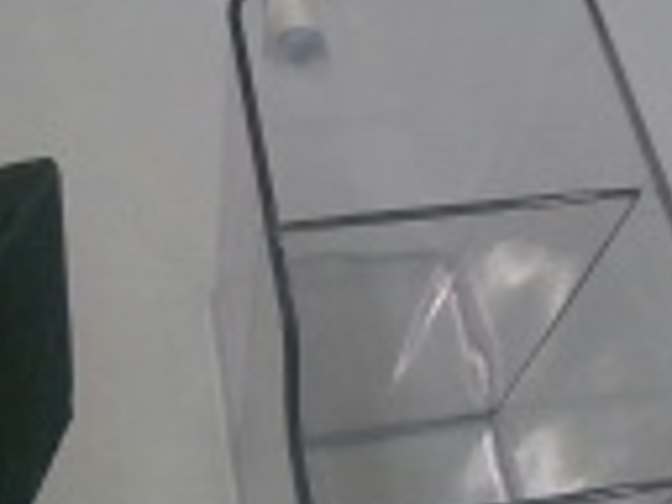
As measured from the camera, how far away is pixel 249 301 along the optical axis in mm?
201

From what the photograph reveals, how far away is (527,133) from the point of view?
216 millimetres

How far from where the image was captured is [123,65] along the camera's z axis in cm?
29.6

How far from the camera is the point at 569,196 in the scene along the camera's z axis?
0.638 ft

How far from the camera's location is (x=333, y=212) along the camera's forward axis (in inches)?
9.37

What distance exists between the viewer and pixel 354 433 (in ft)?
0.848

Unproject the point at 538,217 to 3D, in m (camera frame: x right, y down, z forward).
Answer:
(0.036, -0.007, 0.208)

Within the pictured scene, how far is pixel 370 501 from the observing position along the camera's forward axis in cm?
25.1

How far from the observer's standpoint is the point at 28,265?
3.40 inches

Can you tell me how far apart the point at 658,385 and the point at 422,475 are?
8.4 centimetres

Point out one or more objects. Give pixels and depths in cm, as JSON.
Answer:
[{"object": "box", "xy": [459, 223], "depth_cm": 23.4}]

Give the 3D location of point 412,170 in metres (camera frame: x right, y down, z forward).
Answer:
(0.015, -0.017, 0.227)
